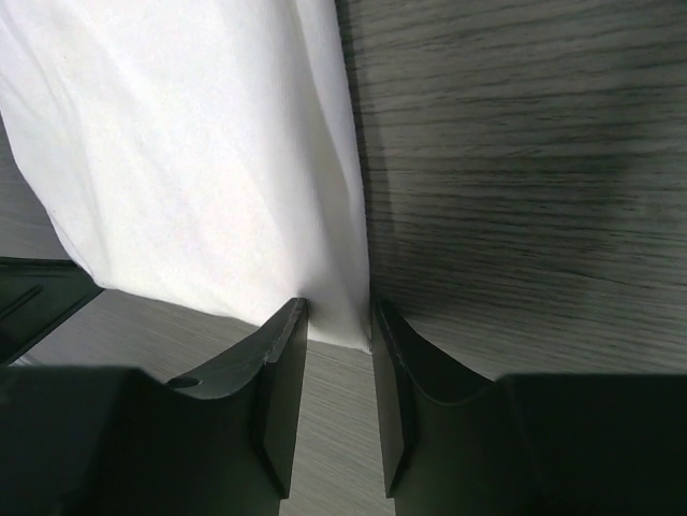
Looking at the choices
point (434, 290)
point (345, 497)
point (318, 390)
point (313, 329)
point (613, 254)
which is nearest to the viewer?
point (613, 254)

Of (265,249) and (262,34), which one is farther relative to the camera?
(265,249)

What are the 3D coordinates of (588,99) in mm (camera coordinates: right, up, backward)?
(52, 34, -89)

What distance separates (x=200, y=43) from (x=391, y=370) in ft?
0.367

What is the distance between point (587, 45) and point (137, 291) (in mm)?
203

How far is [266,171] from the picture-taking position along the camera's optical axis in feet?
0.435

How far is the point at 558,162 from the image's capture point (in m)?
0.098

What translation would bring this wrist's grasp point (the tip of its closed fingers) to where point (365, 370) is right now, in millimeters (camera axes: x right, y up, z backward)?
(11, -28, -22)

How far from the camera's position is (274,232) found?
143mm

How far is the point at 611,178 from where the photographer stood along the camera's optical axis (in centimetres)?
9.3

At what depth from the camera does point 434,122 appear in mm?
111

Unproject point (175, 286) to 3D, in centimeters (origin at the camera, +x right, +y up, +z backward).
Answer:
(-7.5, -1.3, -18.4)

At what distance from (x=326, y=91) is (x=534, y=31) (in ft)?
0.175

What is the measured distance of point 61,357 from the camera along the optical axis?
1.519 ft

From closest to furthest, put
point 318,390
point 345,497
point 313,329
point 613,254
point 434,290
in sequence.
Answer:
point 613,254 → point 434,290 → point 313,329 → point 318,390 → point 345,497

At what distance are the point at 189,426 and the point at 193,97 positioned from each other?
12.0 cm

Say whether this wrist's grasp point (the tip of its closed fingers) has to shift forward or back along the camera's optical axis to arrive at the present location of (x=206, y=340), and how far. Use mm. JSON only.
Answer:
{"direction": "forward", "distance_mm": 90}

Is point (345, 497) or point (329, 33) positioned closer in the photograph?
point (329, 33)

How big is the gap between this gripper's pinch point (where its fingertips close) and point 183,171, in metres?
0.076

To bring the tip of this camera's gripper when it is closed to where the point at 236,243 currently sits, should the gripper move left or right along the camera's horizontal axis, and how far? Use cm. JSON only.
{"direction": "left", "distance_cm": 3.7}

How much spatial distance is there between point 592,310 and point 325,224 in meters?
0.077

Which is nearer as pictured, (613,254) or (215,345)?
(613,254)

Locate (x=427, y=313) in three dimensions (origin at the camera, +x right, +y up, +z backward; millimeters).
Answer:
(27, -18, -140)

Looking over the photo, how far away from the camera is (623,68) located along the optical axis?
8.4cm

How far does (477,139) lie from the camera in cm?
10.6

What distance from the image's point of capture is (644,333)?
0.338ft

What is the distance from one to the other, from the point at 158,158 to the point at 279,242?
0.199 ft
